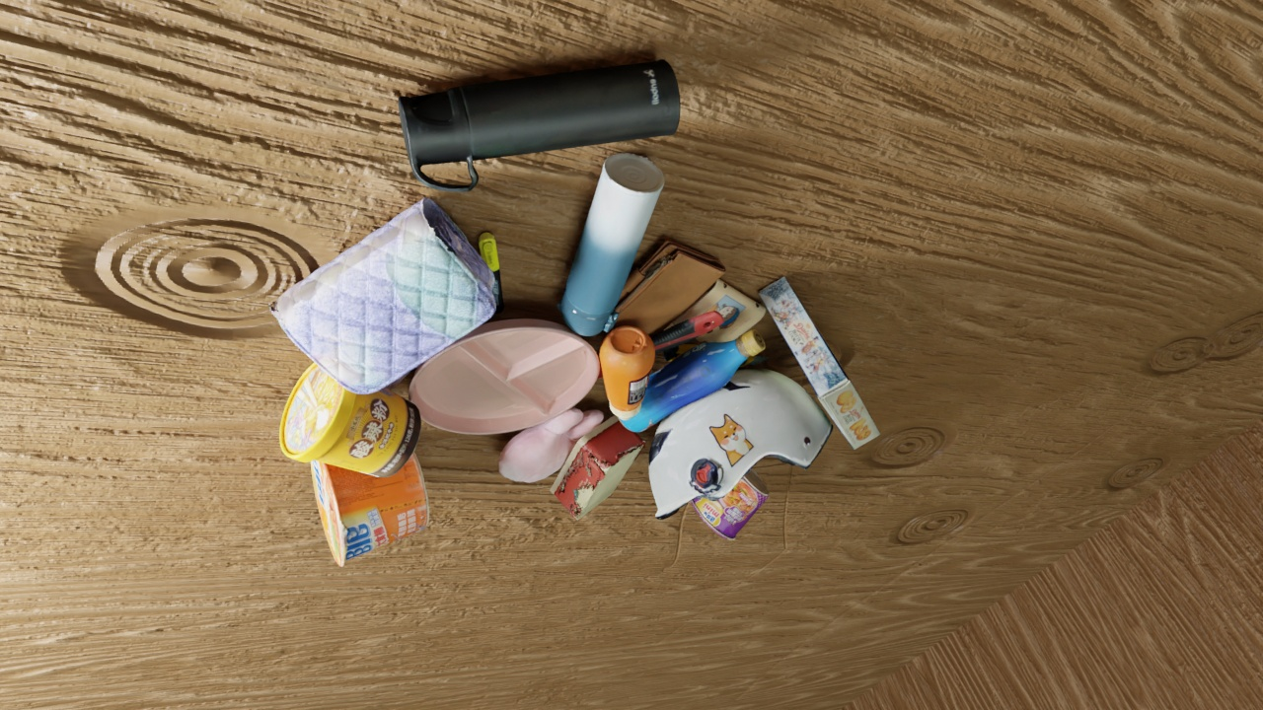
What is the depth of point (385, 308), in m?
0.874
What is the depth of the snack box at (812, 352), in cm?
118.1
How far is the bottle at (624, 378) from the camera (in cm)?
111.6
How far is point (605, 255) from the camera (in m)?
0.940
